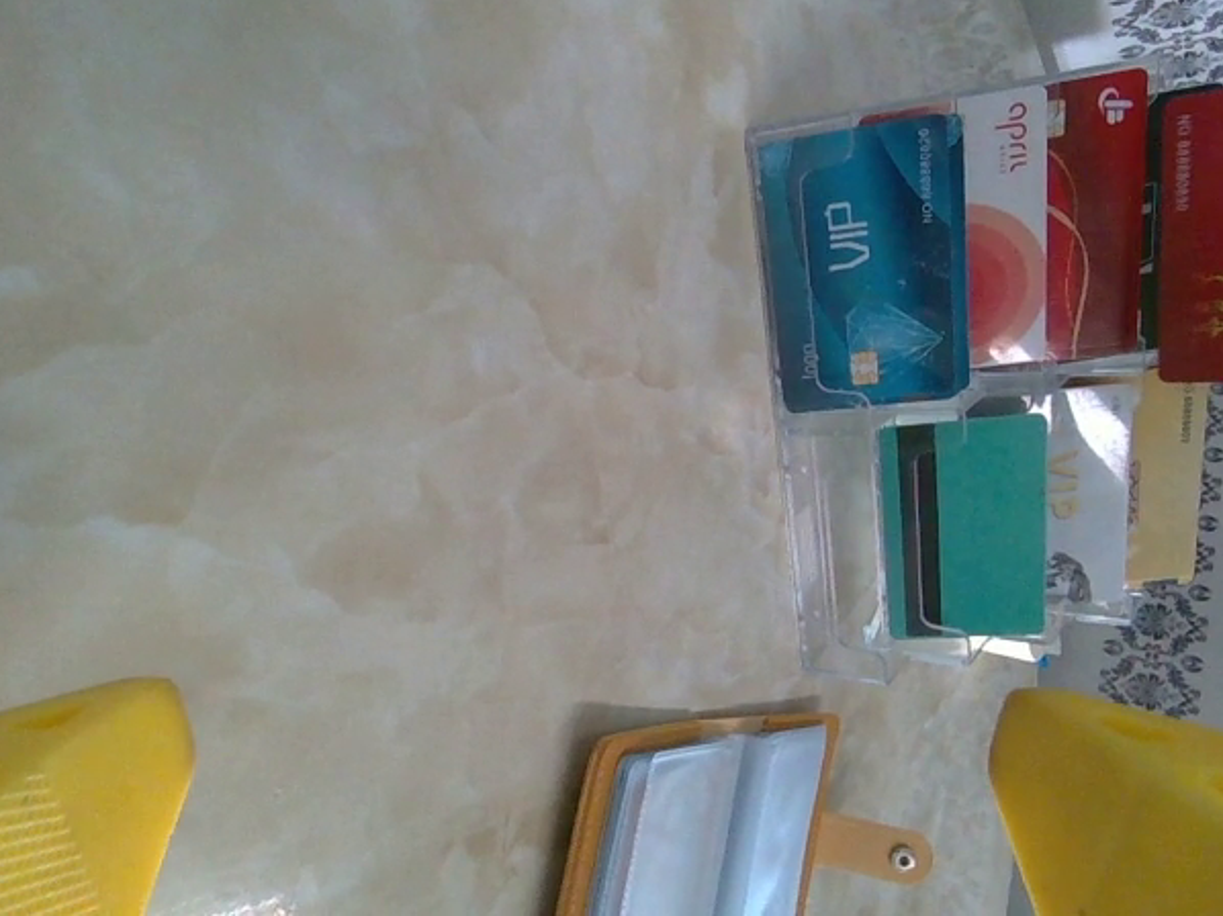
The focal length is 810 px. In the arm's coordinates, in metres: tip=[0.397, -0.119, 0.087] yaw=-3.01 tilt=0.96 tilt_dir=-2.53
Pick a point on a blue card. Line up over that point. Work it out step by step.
Blue card: at (864, 205)
Spot straight below the gripper: (264, 612)
Offset right in the picture: about 0.177 m
Offset up in the picture: about 0.094 m
Picture right, in the arm's axes = (cos(yaw), sin(yaw)) = (cos(-3.01), sin(-3.01)) = (-0.991, -0.131)
Picture up, in the arm's axes = (-sin(yaw), cos(yaw)) = (0.131, -0.991)
Move = offset right * picture right + offset up * picture up = 0.177 * (-0.991, -0.131) + 0.094 * (0.131, -0.991) = (-0.163, -0.116) m
Target = tip + move = (0.397, -0.119) + (-0.163, -0.116) = (0.234, -0.235) m
Distance to move = sqrt((-0.163)^2 + (-0.116)^2) = 0.200 m
Lined up to begin with (within 0.02 m)? 0.200 >= 0.02, so no
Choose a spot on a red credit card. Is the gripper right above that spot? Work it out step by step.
Red credit card: at (1203, 262)
Spot straight below the gripper: (264, 612)
Offset right in the picture: about 0.246 m
Offset up in the picture: about 0.077 m
Picture right, in the arm's axes = (cos(yaw), sin(yaw)) = (cos(-3.01), sin(-3.01)) = (-0.991, -0.131)
Picture up, in the arm's axes = (-sin(yaw), cos(yaw)) = (0.131, -0.991)
Move = offset right * picture right + offset up * picture up = 0.246 * (-0.991, -0.131) + 0.077 * (0.131, -0.991) = (-0.234, -0.109) m
Target = tip + move = (0.397, -0.119) + (-0.234, -0.109) = (0.163, -0.228) m
Distance to move = sqrt((-0.234)^2 + (-0.109)^2) = 0.258 m
Lined up (within 0.02 m)? 0.258 >= 0.02, so no
